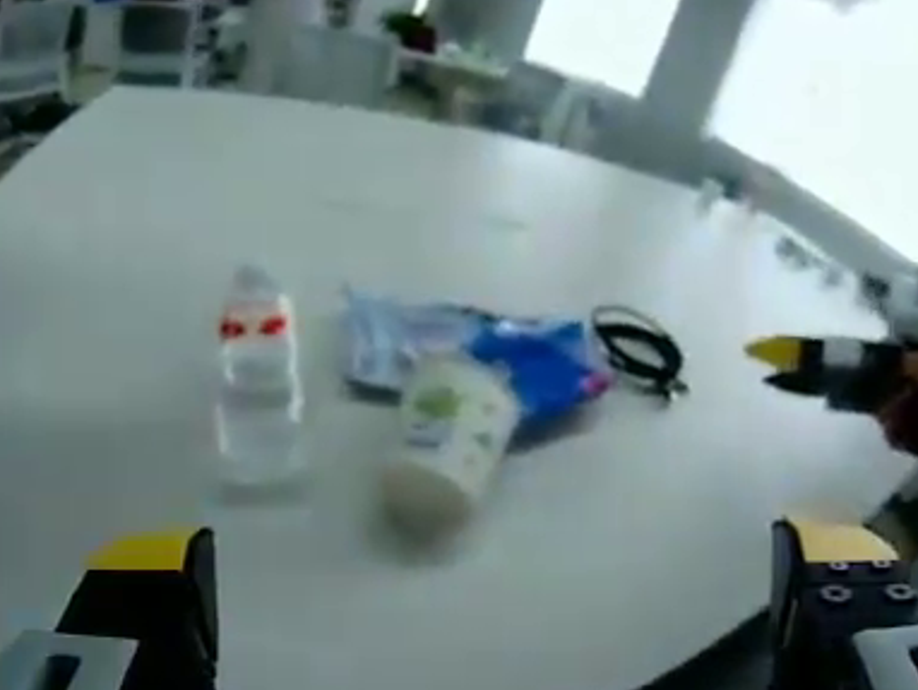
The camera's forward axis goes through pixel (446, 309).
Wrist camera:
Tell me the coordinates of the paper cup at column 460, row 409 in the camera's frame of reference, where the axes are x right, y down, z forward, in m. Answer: (-0.011, 0.051, 0.270)
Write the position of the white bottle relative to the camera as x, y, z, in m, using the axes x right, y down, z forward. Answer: (-0.120, 0.038, 0.262)
